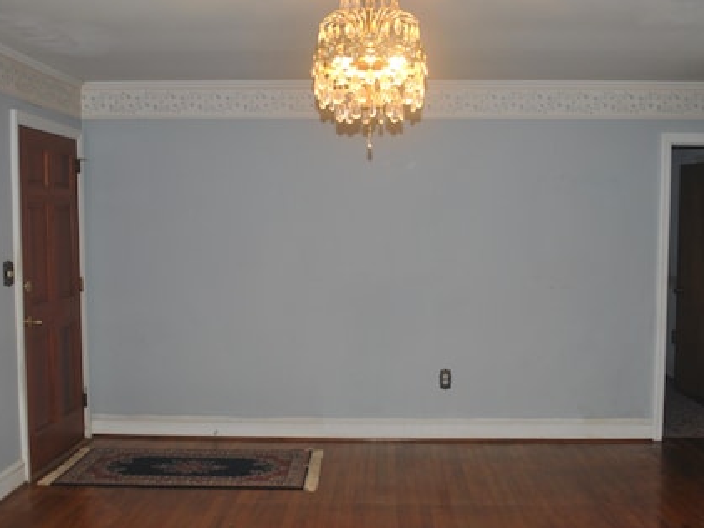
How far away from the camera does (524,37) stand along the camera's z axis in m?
3.93

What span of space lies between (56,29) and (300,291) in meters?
2.25

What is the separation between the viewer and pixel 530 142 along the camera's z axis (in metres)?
5.15

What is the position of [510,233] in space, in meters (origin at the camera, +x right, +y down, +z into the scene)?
(1.10, -0.21, 5.17)

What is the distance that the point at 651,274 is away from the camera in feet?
16.9

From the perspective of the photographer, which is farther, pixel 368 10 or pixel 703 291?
pixel 703 291

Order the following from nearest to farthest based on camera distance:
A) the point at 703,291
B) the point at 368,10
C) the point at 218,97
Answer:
the point at 368,10 → the point at 218,97 → the point at 703,291

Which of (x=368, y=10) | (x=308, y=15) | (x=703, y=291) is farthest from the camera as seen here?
(x=703, y=291)

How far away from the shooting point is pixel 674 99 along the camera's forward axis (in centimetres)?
509

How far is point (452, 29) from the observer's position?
3.77 metres

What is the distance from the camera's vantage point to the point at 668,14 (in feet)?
11.4

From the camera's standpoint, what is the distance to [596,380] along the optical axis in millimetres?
5192

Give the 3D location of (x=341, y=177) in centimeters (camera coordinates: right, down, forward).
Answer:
(-7, -59, 519)

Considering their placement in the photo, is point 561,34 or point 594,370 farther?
point 594,370

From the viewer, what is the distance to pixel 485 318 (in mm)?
5193

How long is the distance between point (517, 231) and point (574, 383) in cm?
115

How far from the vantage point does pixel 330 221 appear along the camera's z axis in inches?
205

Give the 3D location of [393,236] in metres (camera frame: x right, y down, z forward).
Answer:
(0.29, -0.19, 5.18)

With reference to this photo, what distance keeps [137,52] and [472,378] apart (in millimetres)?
3015

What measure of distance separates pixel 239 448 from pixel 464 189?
2.35 metres

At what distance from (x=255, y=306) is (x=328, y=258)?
0.62 metres

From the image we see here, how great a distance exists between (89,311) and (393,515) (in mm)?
2688
